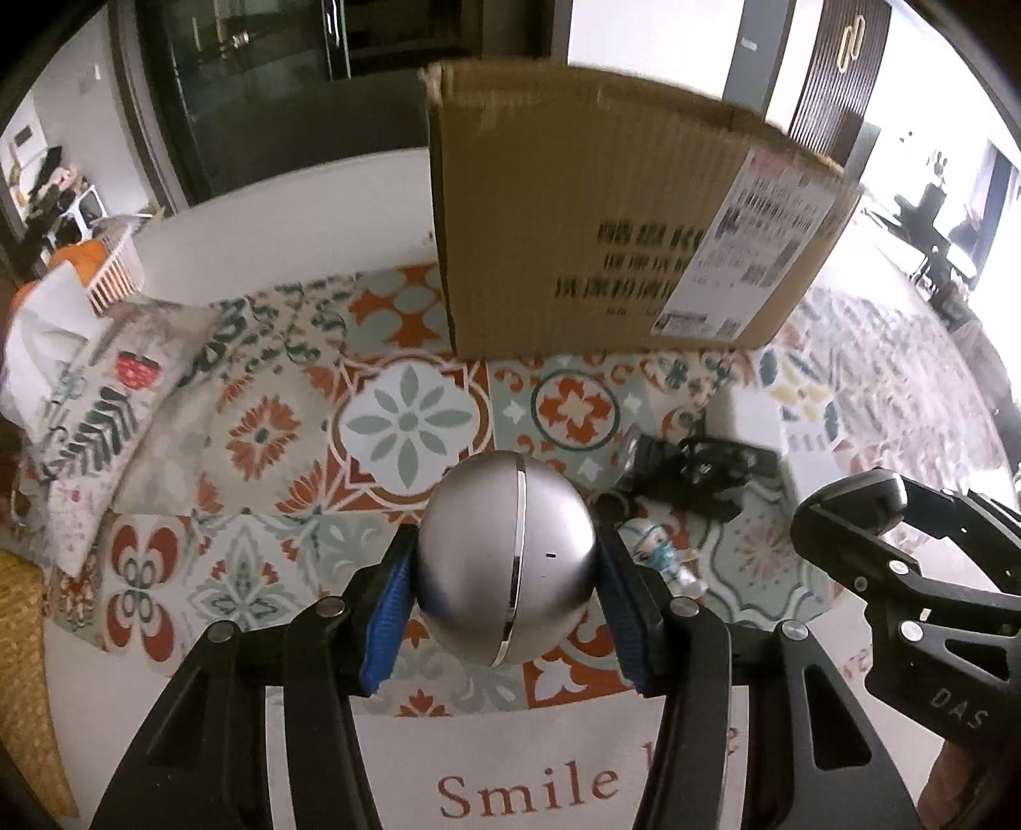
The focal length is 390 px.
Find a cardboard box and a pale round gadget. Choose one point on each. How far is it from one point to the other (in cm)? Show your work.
Cardboard box: at (579, 188), depth: about 13.3 cm
Pale round gadget: at (505, 534), depth: about 10.0 cm
Gap across the image: about 12.8 cm
Depth gap = 13.3 - 10.0 = 3.3 cm
Straight-line distance = sqrt(gap across the image^2 + depth gap^2) = sqrt(12.8^2 + 3.3^2) = 13.2 cm
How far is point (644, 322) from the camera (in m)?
0.21
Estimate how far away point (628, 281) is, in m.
0.18
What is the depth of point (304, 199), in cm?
36.1
